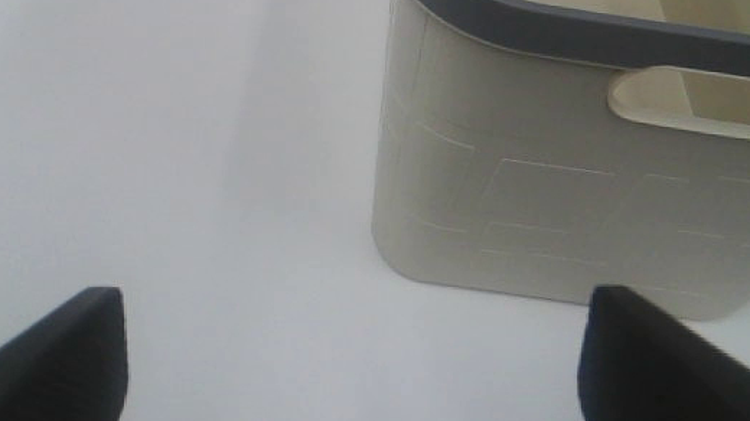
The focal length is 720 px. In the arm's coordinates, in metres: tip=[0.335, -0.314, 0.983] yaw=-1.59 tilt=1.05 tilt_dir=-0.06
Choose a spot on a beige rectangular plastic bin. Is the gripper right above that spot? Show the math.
Beige rectangular plastic bin: at (543, 205)
Spot straight below the gripper: below the picture
Offset right in the picture: about 0.097 m
Offset up in the picture: about 0.129 m
Picture right, in the arm's axes = (cos(yaw), sin(yaw)) = (cos(-1.59), sin(-1.59)) = (-0.019, -1.000)
Picture up, in the arm's axes = (-sin(yaw), cos(yaw)) = (1.000, -0.019)
Move = offset right * picture right + offset up * picture up = 0.097 * (-0.019, -1.000) + 0.129 * (1.000, -0.019) = (0.127, -0.099) m
Goal = tip + move = (0.335, -0.314) + (0.127, -0.099) = (0.462, -0.413) m
Distance to move = sqrt(0.127^2 + (-0.099)^2) = 0.161 m
Lined up (within 0.02 m)? 0.161 >= 0.02, so no
